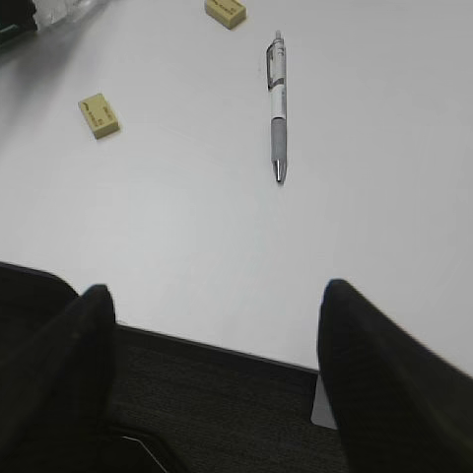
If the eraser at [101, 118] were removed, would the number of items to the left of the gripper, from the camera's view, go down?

Yes

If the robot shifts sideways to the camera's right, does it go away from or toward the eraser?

Away from

